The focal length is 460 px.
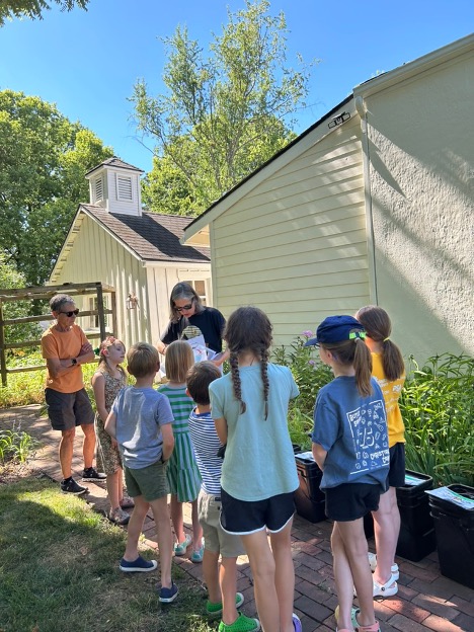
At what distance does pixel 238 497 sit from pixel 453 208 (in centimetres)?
432

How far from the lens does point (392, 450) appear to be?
2.65 metres

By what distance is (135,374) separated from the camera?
284 centimetres

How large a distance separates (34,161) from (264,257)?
84.4 ft

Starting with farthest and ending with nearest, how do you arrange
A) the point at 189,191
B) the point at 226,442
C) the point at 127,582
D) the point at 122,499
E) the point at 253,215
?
the point at 189,191 → the point at 253,215 → the point at 122,499 → the point at 127,582 → the point at 226,442

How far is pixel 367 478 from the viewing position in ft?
7.04

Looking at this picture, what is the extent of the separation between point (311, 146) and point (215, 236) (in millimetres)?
2482

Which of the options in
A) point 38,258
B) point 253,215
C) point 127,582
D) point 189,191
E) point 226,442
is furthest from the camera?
point 189,191

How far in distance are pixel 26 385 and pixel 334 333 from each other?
851cm

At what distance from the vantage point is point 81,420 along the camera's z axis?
4441mm

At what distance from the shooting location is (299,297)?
6805 mm

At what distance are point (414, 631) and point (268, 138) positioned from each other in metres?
22.1

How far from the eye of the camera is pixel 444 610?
2379 mm

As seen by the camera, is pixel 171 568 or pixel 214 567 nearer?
pixel 214 567

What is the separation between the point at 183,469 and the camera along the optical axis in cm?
294

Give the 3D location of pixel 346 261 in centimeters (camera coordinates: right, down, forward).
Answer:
(147, -73, 612)

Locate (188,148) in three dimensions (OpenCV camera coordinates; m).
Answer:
(-2.38, -8.29, 22.58)

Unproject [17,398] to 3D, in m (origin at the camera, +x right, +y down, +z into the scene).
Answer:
(-4.16, 1.56, 8.65)

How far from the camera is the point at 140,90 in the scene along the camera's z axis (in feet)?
71.7

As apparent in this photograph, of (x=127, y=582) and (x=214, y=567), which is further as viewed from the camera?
(x=127, y=582)

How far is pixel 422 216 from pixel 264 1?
19.2 meters

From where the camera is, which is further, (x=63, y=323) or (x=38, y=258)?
(x=38, y=258)

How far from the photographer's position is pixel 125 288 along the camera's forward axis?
1288cm
